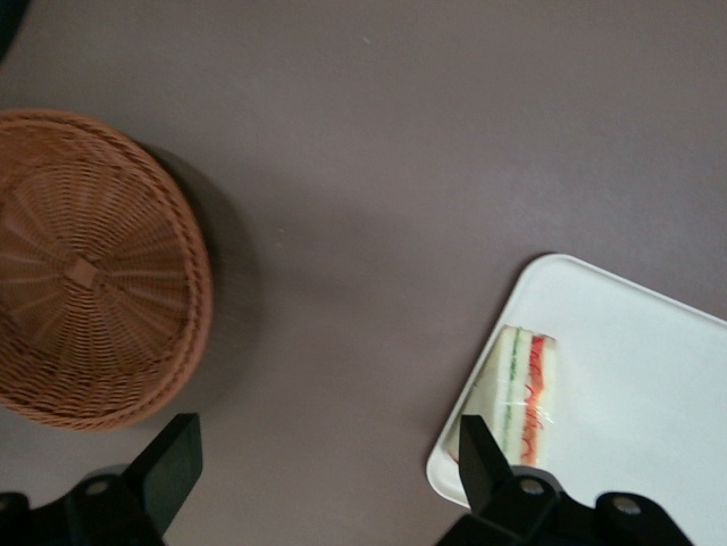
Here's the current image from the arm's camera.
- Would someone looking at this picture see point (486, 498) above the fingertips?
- No.
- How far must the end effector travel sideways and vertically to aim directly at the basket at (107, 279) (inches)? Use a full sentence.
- Getting the TCP in line with the basket takes 9.5 in left and 0.3 in up.
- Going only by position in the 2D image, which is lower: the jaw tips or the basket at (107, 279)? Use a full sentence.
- The jaw tips are lower in the 2D image.
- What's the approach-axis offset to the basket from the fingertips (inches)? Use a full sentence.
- Ignoring sideways offset, the basket is ahead of the fingertips along the approach axis by 10.7 in.
